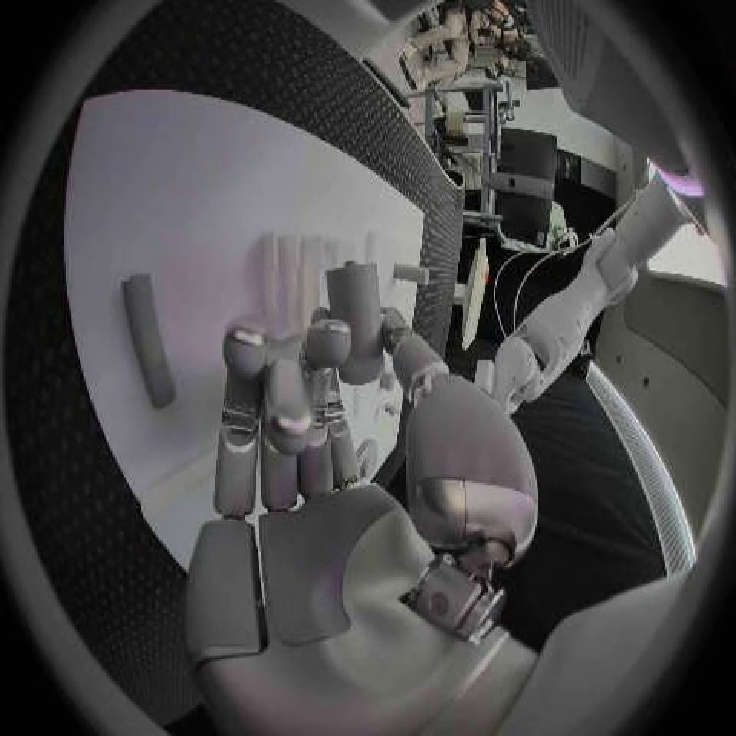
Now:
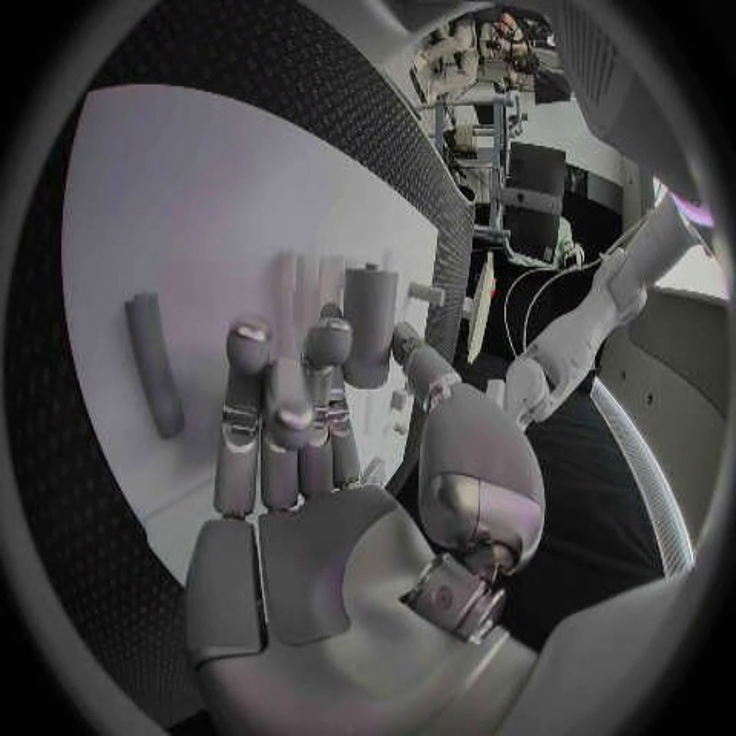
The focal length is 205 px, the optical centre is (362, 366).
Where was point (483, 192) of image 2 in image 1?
[475, 178]
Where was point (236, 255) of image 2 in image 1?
[224, 239]
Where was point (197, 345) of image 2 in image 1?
[189, 323]
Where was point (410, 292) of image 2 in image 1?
[395, 273]
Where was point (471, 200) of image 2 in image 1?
[459, 184]
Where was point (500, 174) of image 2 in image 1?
[491, 159]
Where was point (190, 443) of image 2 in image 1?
[184, 418]
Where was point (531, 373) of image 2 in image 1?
[520, 353]
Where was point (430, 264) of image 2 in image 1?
[417, 248]
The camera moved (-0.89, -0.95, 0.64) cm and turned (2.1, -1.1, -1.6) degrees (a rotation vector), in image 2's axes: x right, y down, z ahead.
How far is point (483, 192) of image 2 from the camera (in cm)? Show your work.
Match in image 1: (475, 178)
Lens distortion: too large to triangulate
Depth by eye ~ 130.3 cm
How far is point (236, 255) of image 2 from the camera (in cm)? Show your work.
Match in image 1: (224, 239)
Lens distortion: too large to triangulate
Depth by eye ~ 8.7 cm
